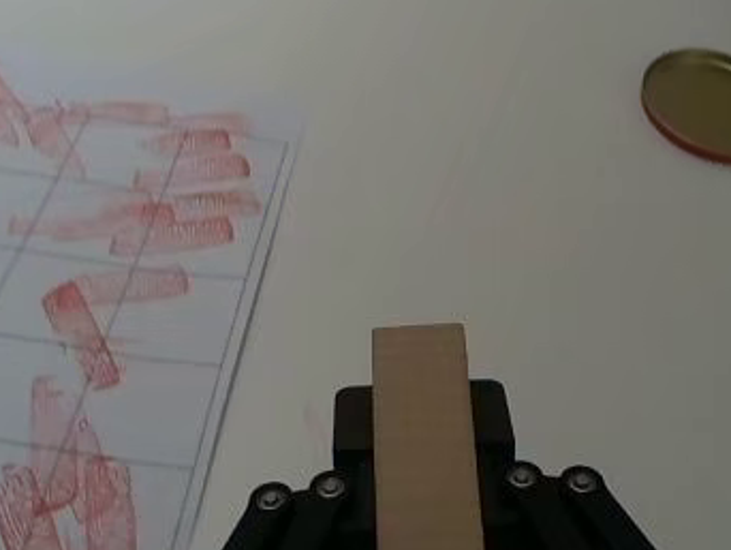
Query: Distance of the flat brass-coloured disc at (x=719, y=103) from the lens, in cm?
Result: 34.3 centimetres
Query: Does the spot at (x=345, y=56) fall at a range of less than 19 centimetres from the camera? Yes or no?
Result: no
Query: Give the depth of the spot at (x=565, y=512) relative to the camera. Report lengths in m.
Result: 0.147 metres
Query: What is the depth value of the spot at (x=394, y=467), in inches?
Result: 5.9 inches
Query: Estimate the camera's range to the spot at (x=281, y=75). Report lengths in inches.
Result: 13.4 inches
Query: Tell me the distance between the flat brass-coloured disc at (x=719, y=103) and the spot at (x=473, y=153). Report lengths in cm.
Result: 11.1 centimetres
